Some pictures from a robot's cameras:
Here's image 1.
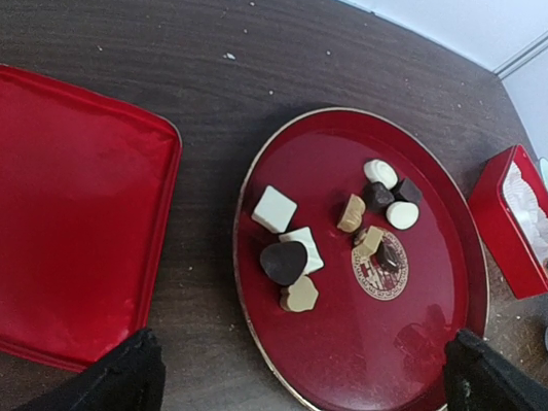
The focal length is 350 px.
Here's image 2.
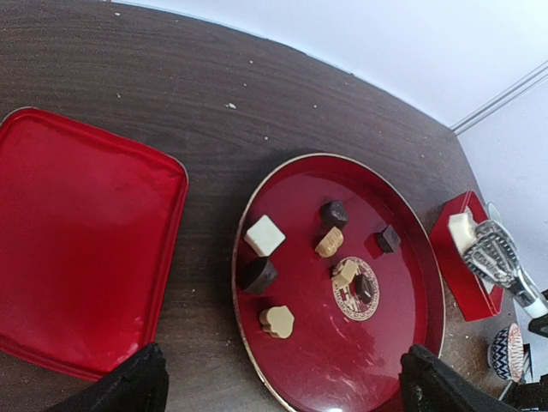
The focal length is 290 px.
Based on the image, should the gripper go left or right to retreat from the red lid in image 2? right
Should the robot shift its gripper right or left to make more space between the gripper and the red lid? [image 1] right
